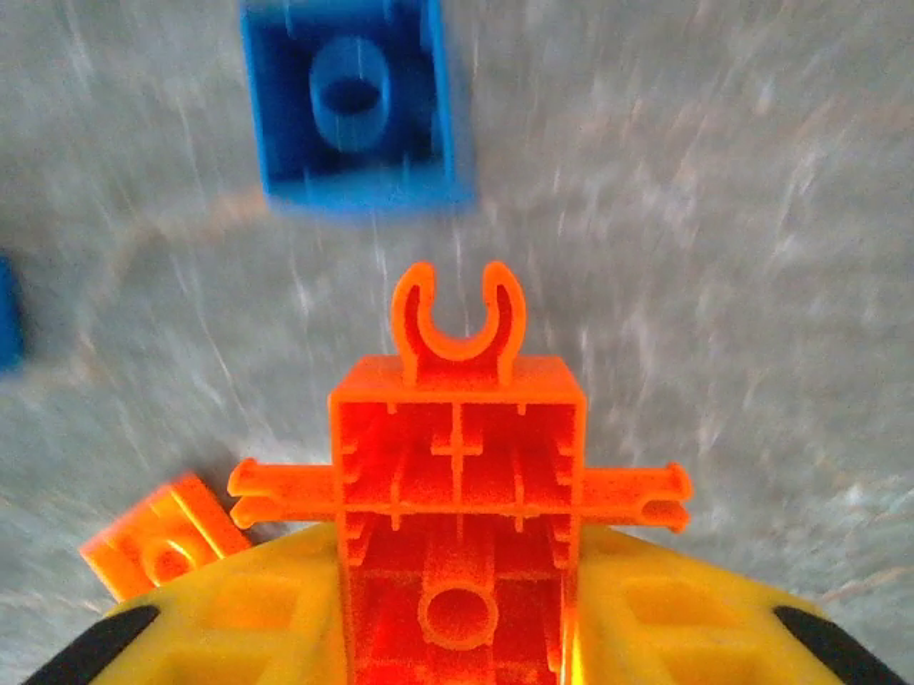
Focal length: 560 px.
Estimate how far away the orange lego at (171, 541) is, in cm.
13.7
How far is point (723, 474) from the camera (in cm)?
12.8
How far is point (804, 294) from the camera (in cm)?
12.2
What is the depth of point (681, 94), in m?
0.120
